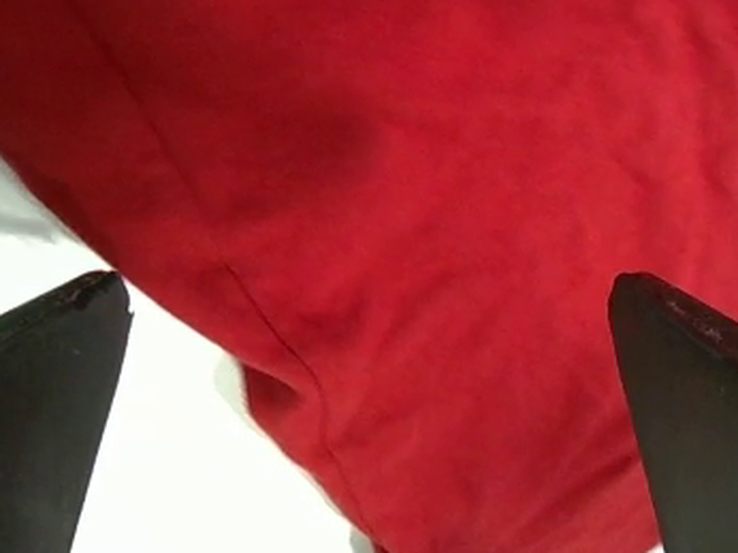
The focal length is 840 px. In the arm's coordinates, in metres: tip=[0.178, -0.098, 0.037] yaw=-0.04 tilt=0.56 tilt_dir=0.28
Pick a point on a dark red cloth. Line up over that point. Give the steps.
Dark red cloth: at (404, 7)
Where the gripper would land: (297, 197)
Error right in the image: about 0.026 m
Error up in the image: about 0.035 m
Image right, in the arm's axes = (cos(yaw), sin(yaw)) = (cos(-0.04), sin(-0.04)) = (0.999, -0.040)
Image up, in the arm's axes = (-sin(yaw), cos(yaw)) = (0.040, 0.999)
Move = error right * image right + error up * image up = 0.026 * (0.999, -0.040) + 0.035 * (0.040, 0.999) = (0.027, 0.034) m
New position = tip + move = (0.178, -0.098) + (0.027, 0.034) = (0.205, -0.064) m
Length of the move = sqrt(0.027^2 + 0.034^2) = 0.043 m
Lined up before the move (within 0.02 m)? 0.043 >= 0.02, so no
